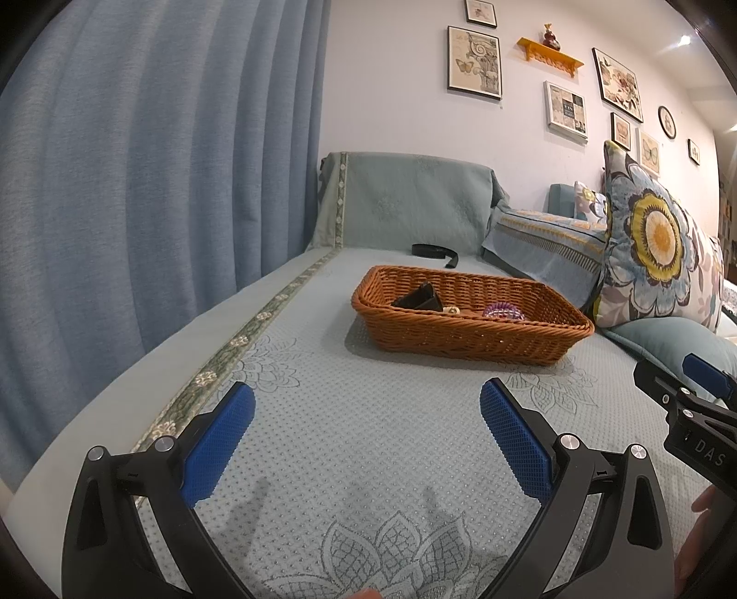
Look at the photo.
Q: How far off is the surface at (462, 530) from whoever took this picture?
A: Looks like 12.1 cm.
Q: How far off is the surface at (257, 82) from whoever took this picture?
A: Looks like 56.4 cm.
Q: How far off is the surface at (343, 507) from whoever took this picture?
A: Looks like 14.0 cm.
Q: How far off is the surface at (294, 237) from whoever took this picture?
A: Looks like 113.3 cm.
Q: How far off is the surface at (476, 416) from whoever took this picture?
A: Looks like 22.0 cm.
Q: How far off is the surface at (187, 236) from whoever took this picture?
A: Looks like 44.9 cm.
Q: The surface at (590, 256) — depth?
A: 49.8 cm, roughly.
Q: The surface at (462, 530) is how far from the surface at (187, 236)?
A: It's about 58.0 cm.
